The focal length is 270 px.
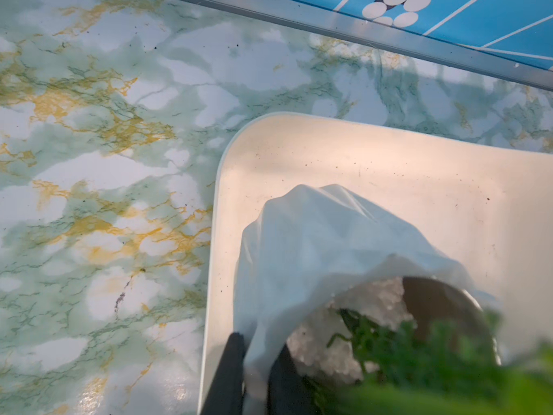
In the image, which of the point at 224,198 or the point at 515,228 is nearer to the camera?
the point at 224,198

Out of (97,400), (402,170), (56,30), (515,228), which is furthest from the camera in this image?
(515,228)

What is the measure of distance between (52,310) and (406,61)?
41.1 cm

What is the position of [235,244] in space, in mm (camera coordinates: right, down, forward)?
(-39, 31, 255)

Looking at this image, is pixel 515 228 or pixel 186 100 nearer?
pixel 186 100

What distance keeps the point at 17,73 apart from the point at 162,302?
0.687 feet

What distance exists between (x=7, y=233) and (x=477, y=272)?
482 millimetres

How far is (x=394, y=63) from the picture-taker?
30.3 cm

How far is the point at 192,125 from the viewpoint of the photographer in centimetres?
23.5

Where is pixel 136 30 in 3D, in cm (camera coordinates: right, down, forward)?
(-11.9, -14.1, 21.3)

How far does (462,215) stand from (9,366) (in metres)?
0.47

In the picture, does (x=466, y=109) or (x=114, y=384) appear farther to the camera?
(x=466, y=109)

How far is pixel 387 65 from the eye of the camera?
0.986 ft

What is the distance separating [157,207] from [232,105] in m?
0.11

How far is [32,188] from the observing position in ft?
0.65

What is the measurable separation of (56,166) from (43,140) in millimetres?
21

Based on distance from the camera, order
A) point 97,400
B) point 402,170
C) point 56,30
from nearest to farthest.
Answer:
1. point 56,30
2. point 97,400
3. point 402,170

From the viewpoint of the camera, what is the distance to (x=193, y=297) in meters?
0.25

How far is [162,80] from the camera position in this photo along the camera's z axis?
22.4 centimetres

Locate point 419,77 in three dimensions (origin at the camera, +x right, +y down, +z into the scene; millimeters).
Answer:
(157, -137, 315)

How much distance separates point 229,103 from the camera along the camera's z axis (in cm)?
24.4

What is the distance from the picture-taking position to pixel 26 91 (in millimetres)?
191

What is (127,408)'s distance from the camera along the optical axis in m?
0.24
